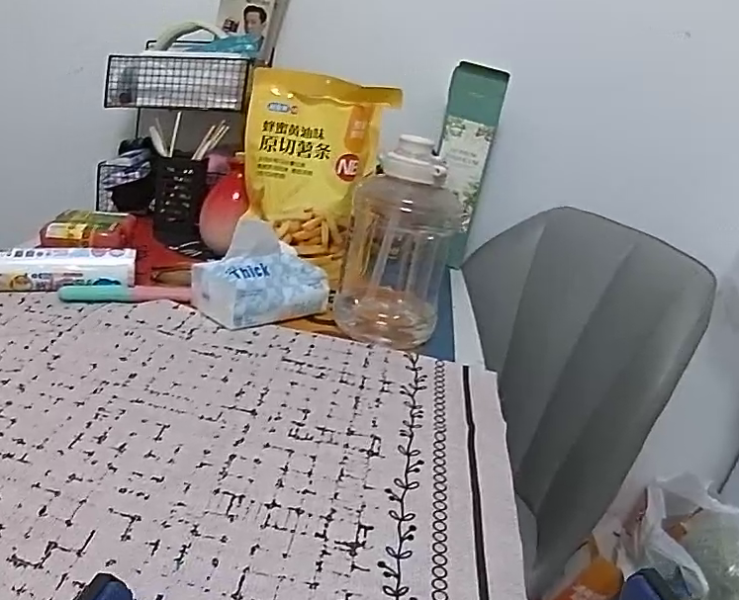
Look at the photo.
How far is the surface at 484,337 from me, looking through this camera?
around 104.2 cm

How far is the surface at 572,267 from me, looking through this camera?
around 97.4 cm

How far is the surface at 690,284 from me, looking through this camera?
around 77.2 cm

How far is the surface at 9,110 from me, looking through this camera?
around 111.7 cm

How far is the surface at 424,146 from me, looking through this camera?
around 64.4 cm

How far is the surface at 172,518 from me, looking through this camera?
around 36.3 cm

